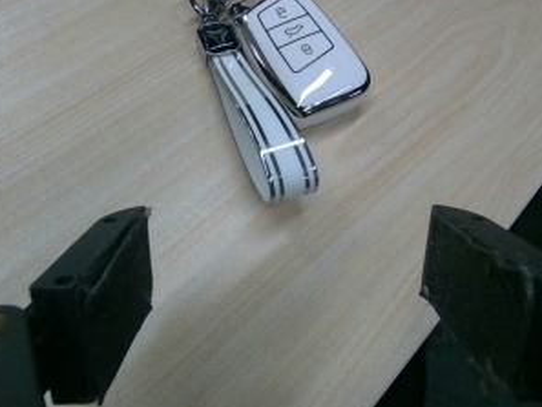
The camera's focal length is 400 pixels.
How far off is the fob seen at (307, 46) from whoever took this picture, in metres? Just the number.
0.157
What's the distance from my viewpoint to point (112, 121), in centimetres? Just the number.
14.8
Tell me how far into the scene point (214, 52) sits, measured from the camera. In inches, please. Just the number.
6.3
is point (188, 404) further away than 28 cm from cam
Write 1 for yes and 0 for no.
0
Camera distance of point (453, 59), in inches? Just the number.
7.6
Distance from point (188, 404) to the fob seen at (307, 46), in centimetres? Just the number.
13.4
